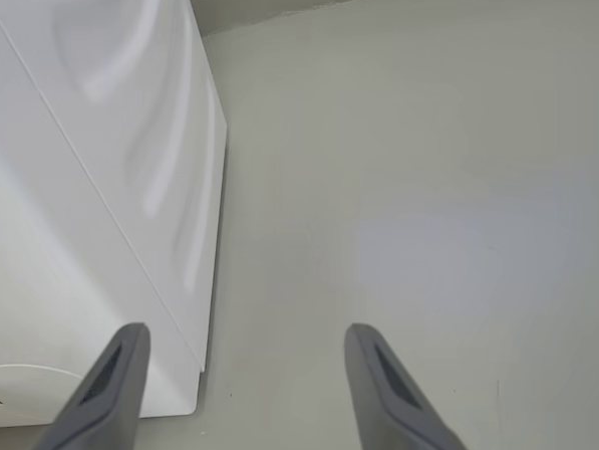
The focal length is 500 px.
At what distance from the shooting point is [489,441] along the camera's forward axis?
0.36m

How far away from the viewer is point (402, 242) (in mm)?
497

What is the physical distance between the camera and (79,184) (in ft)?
0.85

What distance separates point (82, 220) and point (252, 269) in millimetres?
266

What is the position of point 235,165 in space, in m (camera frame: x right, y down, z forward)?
(-0.082, -0.076, 0.631)

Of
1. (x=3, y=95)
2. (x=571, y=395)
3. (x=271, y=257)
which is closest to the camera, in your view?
(x=3, y=95)

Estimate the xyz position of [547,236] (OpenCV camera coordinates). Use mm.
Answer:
(219, 11, 472)

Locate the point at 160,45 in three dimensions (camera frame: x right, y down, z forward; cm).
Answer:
(-11.9, -15.4, 42.1)

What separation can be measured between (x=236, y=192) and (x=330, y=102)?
0.612 ft

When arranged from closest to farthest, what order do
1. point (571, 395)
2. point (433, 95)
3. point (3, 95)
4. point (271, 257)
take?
point (3, 95), point (571, 395), point (271, 257), point (433, 95)

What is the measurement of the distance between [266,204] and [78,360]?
0.30m

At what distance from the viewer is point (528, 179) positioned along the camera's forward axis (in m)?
0.52

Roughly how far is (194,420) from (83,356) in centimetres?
13.4

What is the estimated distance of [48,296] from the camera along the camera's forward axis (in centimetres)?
26.7

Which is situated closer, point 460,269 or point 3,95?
point 3,95

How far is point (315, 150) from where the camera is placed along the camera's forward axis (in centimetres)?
62.0

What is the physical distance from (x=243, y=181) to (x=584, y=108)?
1.246 feet

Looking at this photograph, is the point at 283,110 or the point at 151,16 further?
the point at 283,110

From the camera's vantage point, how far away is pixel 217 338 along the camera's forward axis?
0.46m

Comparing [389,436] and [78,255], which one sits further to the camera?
[78,255]

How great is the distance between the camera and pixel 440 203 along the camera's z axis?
52.1 centimetres

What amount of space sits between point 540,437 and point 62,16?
41.0cm

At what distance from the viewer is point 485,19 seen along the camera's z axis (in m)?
0.74
